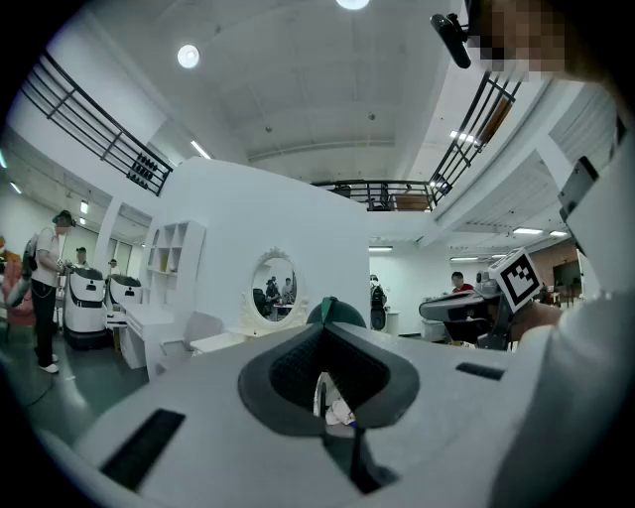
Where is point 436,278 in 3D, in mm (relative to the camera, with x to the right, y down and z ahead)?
(3254, 748, 3550)

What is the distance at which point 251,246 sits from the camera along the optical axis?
144.4cm

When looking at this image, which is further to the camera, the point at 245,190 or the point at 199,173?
the point at 199,173

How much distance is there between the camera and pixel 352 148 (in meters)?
4.482

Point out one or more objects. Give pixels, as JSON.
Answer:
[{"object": "vanity mirror", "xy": [276, 289]}]

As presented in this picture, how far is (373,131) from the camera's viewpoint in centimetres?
379.6

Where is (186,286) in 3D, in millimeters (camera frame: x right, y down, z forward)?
(-1493, 386, 1318)

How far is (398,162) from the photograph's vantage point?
448.3 cm

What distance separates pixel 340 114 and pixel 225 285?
4930 millimetres

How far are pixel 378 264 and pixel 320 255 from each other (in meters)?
3.049

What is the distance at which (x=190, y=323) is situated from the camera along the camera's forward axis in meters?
1.245

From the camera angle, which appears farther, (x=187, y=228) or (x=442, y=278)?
(x=442, y=278)

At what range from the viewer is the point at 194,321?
1.259 metres

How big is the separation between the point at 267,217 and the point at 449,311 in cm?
158.9

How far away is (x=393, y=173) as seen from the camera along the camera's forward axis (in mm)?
5072

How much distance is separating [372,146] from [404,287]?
4.613m

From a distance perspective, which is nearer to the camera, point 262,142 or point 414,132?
point 414,132

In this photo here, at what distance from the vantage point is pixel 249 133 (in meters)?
3.882
